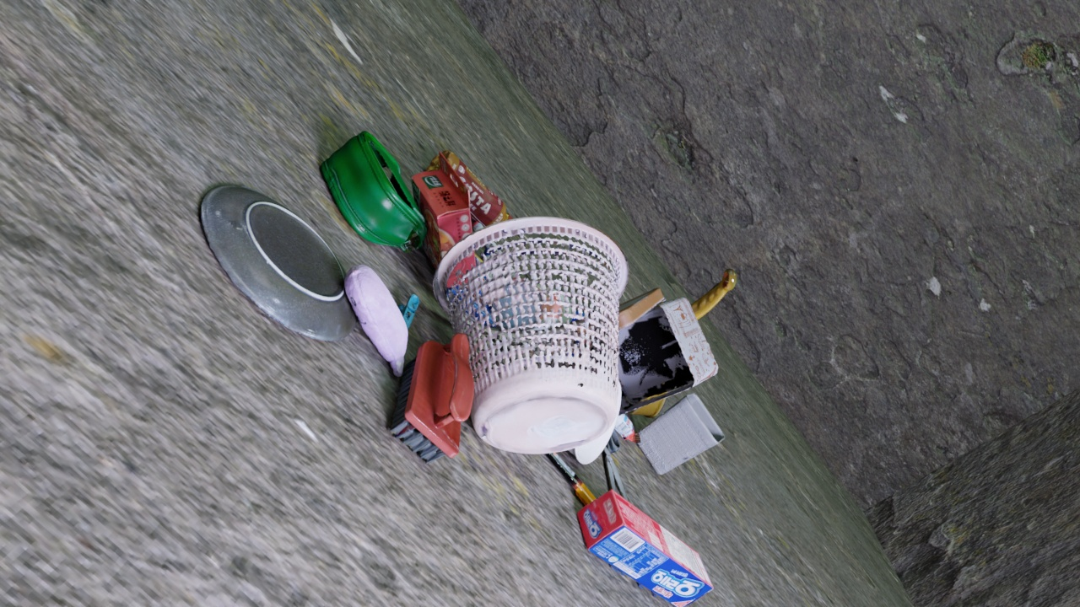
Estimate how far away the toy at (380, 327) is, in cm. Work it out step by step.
Endpoints: (350, 269), (402, 373)
Real size ≈ 11.2 cm
Size in the image = √((402 − 350)² + (373 − 269)²) = 116 px
Focal length ≈ 770 px
Distance = focal length × real size / size in the image = 770 × 11.2 / 116 = 74.3 cm
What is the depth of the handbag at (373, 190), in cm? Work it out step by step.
Endpoints: (352, 137), (409, 250)
Real size ≈ 15.2 cm
Size in the image = √((409 − 352)² + (250 − 137)²) = 127 px
Distance = focal length × real size / size in the image = 770 × 15.2 / 127 = 92.2 cm
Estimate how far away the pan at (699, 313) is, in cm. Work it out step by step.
Endpoints: (729, 268), (640, 416)
Real size ≈ 27.3 cm
Size in the image = √((729 − 640)² + (416 − 268)²) = 173 px
Distance = focal length × real size / size in the image = 770 × 27.3 / 173 = 121.5 cm
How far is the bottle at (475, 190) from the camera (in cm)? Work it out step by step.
Endpoints: (439, 152), (494, 223)
Real size ≈ 14.7 cm
Size in the image = √((494 − 439)² + (223 − 152)²) = 90 px
Distance = focal length × real size / size in the image = 770 × 14.7 / 90 = 125.8 cm
